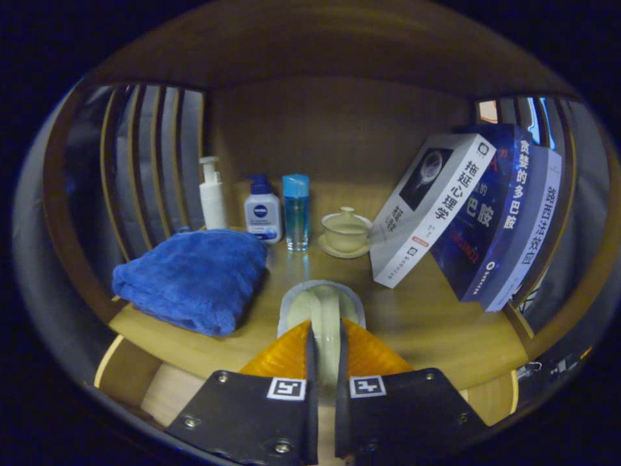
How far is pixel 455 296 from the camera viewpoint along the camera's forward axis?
0.750 ft

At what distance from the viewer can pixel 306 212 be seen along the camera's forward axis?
1.069ft

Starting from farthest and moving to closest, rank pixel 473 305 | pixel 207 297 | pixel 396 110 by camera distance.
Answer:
pixel 396 110 > pixel 473 305 > pixel 207 297

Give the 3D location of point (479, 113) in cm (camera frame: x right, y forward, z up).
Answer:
(29.8, 22.7, 26.0)

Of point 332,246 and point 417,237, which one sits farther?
point 332,246

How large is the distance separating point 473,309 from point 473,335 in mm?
53

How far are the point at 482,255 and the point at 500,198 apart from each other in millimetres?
80

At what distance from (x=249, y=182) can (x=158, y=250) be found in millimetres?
234

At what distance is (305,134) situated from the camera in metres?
0.341

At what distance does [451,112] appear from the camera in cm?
26.5

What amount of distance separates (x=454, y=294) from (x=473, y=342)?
9.7 centimetres

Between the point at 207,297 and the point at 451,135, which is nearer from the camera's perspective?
the point at 207,297

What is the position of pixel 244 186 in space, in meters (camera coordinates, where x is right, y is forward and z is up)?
(-0.135, 0.405, 0.107)

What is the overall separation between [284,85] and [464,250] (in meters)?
0.432

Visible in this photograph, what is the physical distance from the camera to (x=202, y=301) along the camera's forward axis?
162 millimetres

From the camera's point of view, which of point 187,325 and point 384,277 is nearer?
point 187,325

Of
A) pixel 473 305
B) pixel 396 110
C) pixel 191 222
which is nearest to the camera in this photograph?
pixel 473 305

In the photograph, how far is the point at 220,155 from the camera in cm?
37.7

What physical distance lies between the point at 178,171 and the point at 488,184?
0.453m

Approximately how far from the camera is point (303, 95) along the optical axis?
0.994ft

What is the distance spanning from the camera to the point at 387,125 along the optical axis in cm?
30.9

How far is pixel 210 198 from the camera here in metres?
0.332

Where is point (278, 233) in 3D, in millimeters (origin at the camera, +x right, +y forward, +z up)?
(-56, 369, -2)
